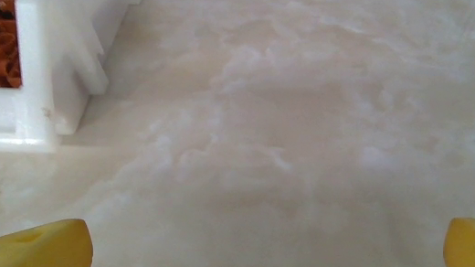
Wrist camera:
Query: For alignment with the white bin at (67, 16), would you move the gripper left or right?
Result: left
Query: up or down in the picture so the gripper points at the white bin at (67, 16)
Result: up
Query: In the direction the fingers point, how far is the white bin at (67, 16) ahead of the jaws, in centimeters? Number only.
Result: 10.4
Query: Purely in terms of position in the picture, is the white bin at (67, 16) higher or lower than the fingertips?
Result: higher
